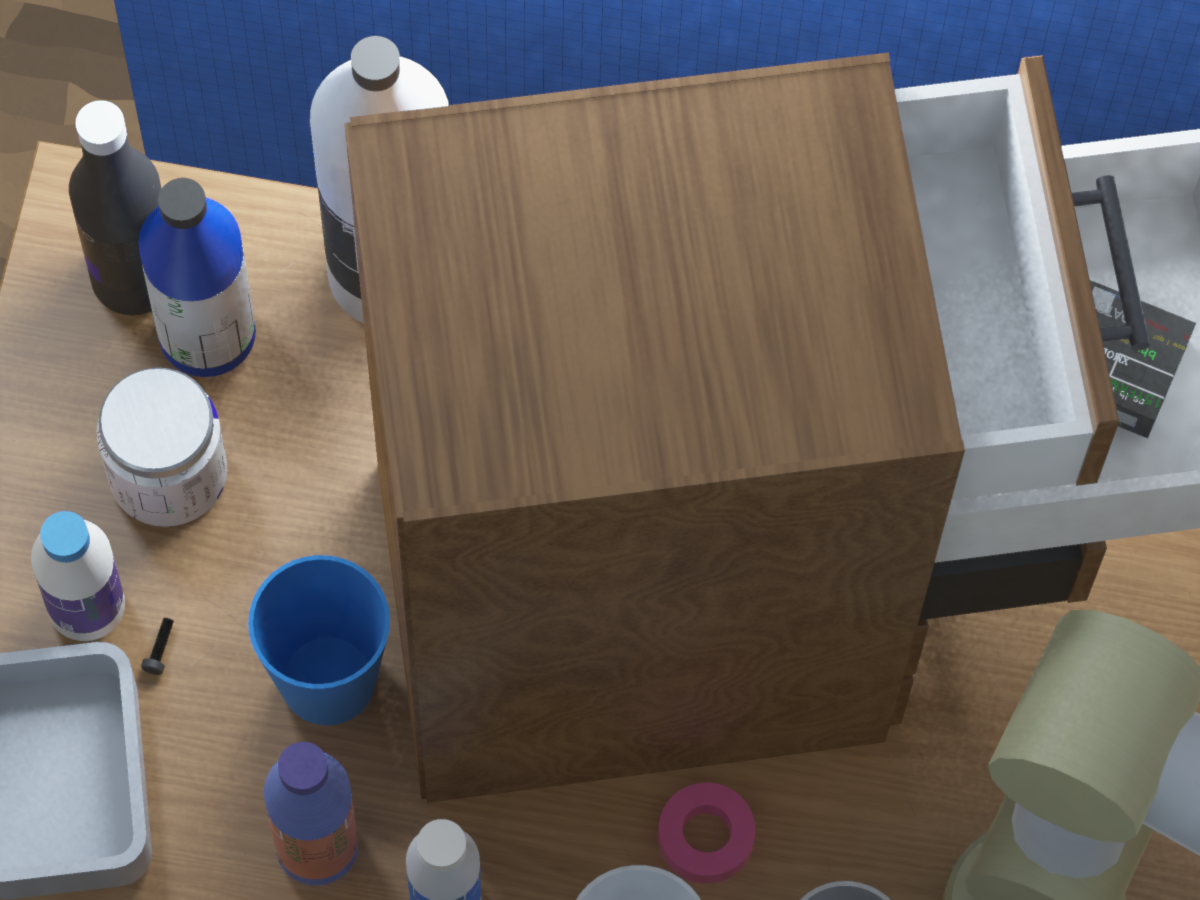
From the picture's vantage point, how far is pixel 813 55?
111.65 inches

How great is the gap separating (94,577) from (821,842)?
1.638ft

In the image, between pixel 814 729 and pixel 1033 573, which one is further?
pixel 814 729

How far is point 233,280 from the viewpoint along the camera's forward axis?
254.1 centimetres

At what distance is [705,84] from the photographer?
2172mm

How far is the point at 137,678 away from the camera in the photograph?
2569mm

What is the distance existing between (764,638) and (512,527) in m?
0.28

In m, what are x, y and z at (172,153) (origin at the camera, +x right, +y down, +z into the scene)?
(-0.348, -0.242, 3.183)

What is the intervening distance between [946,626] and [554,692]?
1.123ft

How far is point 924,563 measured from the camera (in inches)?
88.52

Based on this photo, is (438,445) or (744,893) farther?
(744,893)

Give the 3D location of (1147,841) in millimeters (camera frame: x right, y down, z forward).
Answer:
(330, 236, 2351)

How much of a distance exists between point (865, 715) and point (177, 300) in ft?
1.71

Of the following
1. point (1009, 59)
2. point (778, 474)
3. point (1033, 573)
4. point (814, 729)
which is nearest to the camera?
point (778, 474)

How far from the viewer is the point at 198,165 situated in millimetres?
3195

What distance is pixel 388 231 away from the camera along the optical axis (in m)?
2.13

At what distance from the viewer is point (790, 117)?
216.5 cm

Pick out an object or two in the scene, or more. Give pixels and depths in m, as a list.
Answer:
- jar (161, 447): 2.526 m
- bolt (158, 649): 2.566 m
